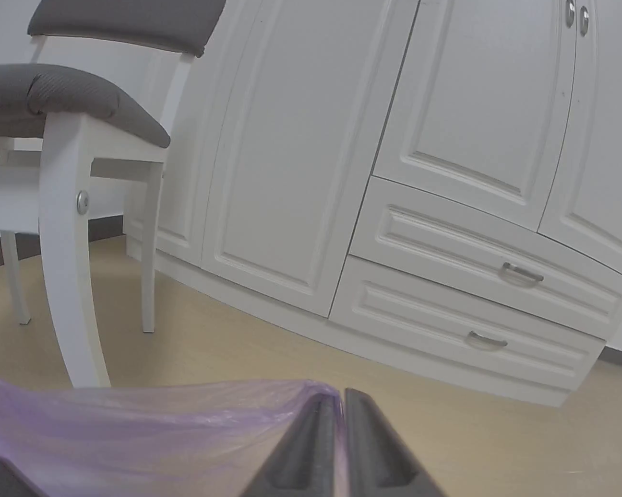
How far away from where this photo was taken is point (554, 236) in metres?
0.41

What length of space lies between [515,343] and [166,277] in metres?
1.04

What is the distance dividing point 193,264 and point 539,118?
3.203ft

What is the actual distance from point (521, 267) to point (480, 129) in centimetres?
31.7

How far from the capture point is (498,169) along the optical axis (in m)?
0.43

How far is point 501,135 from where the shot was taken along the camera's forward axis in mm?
414

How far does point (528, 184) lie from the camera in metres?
0.41

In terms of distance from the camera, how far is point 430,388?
0.53 m

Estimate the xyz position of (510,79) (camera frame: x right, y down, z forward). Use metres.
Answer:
(0.422, -0.381, 0.379)

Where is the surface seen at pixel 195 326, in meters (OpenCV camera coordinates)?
(-0.296, 0.193, 0.590)

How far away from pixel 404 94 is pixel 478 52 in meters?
0.21

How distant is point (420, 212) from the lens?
0.49 meters

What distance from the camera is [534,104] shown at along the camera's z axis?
0.37m

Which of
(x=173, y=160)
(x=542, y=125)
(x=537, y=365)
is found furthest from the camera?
(x=173, y=160)

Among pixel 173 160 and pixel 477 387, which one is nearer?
pixel 477 387

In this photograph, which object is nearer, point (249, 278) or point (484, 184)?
point (484, 184)

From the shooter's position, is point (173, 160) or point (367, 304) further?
point (173, 160)

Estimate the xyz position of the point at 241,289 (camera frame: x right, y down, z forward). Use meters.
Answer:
(-0.199, 0.113, 0.692)

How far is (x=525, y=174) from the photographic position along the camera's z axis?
41.1 centimetres

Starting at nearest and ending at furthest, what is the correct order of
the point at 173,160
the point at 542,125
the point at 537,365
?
the point at 542,125 < the point at 537,365 < the point at 173,160

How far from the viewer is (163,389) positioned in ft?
1.25

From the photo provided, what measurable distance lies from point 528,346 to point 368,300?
17.31 inches

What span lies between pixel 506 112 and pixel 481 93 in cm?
6.9
